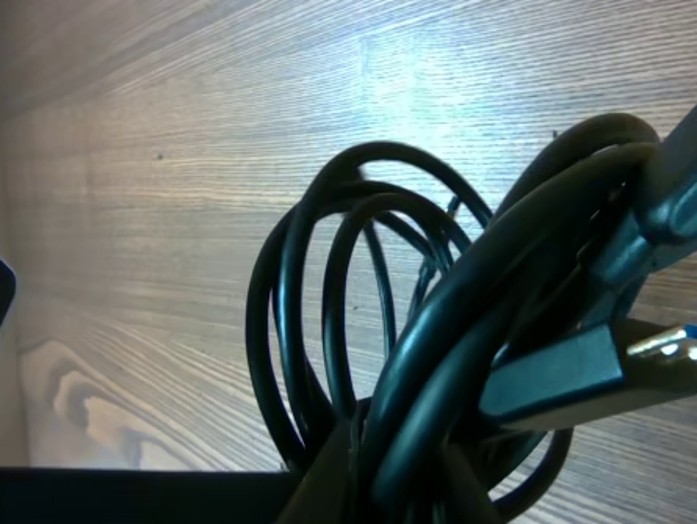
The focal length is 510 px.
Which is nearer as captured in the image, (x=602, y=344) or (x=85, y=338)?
(x=602, y=344)

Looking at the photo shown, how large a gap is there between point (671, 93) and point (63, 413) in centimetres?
70.5

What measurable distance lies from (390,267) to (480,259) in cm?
21.5

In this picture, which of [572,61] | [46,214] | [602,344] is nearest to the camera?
[602,344]

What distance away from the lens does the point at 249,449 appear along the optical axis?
39.9 cm

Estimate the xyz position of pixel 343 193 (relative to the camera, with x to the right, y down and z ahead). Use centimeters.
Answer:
(-0.1, -1.8, 13.7)

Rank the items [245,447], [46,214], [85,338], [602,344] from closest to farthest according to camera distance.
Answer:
[602,344], [245,447], [85,338], [46,214]

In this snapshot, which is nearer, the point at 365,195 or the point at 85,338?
the point at 365,195

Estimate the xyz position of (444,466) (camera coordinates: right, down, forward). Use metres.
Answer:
(0.014, 0.030, 0.073)

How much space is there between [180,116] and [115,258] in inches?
6.94

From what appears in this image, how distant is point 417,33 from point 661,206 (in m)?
0.228

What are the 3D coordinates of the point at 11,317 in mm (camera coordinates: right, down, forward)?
(-456, 76, 734)

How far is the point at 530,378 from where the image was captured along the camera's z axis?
71mm

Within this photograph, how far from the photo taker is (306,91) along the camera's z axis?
323 mm

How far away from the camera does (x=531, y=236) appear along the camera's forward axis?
73 mm

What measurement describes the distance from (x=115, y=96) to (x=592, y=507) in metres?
0.497

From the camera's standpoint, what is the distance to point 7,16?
64.8cm

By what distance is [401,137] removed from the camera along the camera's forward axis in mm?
277

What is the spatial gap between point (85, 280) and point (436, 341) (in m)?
0.572

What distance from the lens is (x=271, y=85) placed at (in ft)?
1.128

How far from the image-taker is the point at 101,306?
550mm

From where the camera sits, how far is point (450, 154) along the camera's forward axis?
25.8 cm

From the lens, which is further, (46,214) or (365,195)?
(46,214)
